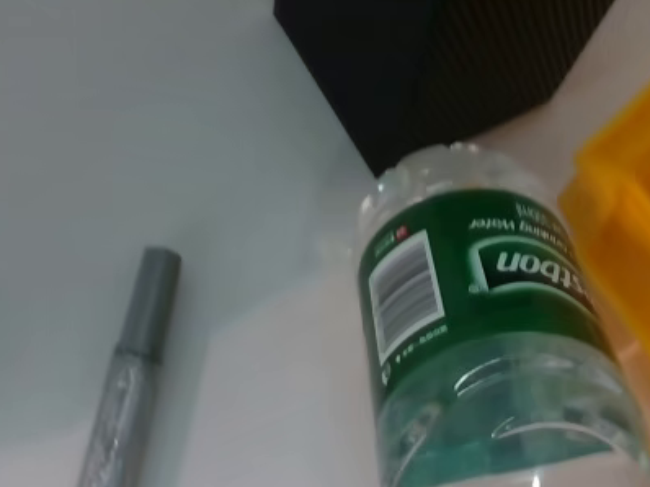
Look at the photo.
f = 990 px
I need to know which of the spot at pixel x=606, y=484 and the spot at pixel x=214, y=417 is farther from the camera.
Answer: the spot at pixel x=214, y=417
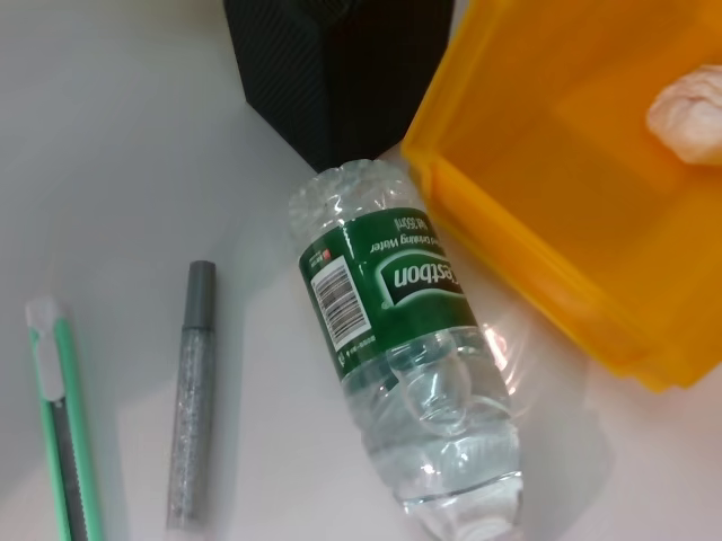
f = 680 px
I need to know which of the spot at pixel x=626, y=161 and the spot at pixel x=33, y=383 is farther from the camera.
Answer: the spot at pixel x=626, y=161
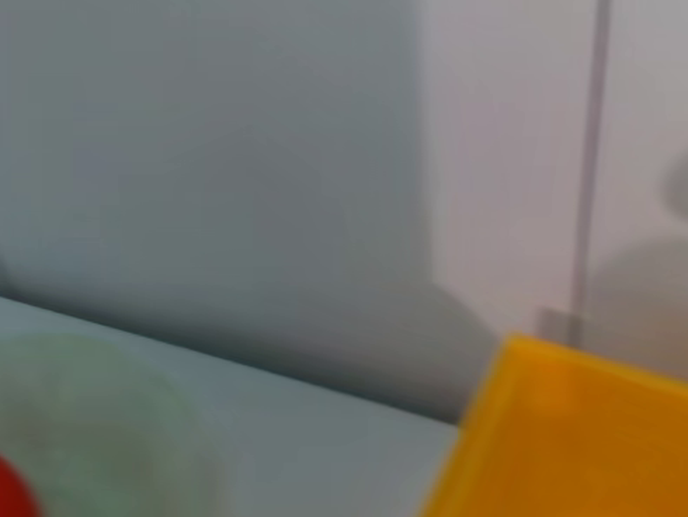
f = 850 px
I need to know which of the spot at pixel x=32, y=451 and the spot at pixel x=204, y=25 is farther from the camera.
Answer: the spot at pixel x=32, y=451
